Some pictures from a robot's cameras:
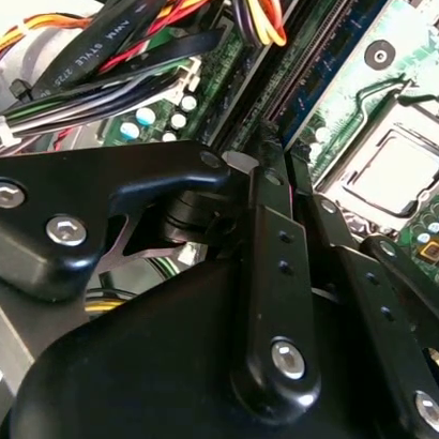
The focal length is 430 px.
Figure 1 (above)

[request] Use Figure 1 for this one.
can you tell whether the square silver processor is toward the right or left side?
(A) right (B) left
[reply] (A)
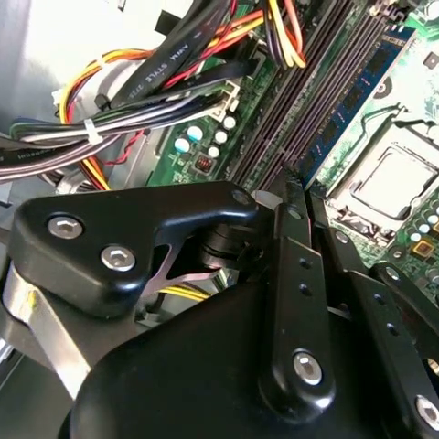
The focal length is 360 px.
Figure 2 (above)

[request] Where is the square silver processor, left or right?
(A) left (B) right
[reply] (B)
